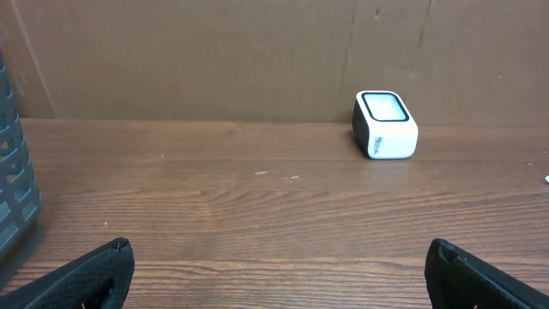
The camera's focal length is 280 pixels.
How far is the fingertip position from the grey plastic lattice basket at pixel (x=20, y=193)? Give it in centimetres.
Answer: 30.2 cm
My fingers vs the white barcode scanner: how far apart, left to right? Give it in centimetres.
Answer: 18.5 cm right
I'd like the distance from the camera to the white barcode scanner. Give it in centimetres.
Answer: 47.9 cm
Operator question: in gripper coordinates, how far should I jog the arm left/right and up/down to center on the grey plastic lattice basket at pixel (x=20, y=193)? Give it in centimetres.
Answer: 24.8 cm left; 7.9 cm down
